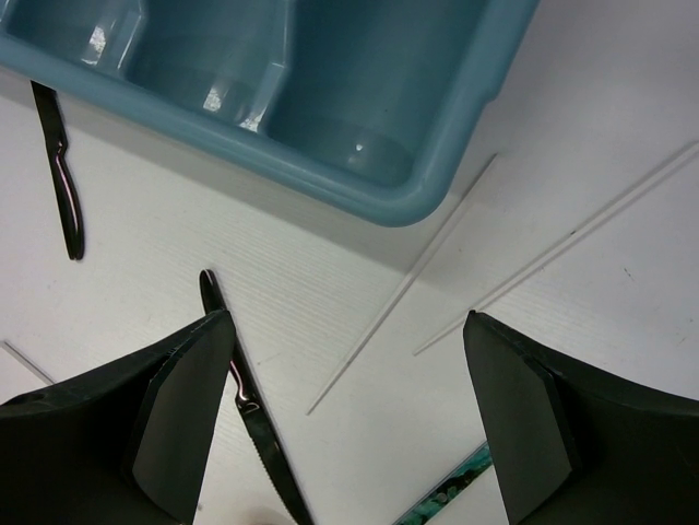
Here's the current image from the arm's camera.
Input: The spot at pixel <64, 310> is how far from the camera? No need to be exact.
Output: 37 centimetres.
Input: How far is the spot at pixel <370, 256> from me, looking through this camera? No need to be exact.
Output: 32 centimetres.
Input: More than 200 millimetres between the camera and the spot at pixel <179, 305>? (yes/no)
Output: Yes.
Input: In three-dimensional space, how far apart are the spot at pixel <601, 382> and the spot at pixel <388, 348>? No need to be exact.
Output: 23 centimetres.
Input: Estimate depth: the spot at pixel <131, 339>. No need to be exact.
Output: 35 centimetres.
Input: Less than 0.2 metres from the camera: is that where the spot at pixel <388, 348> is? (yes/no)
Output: No.
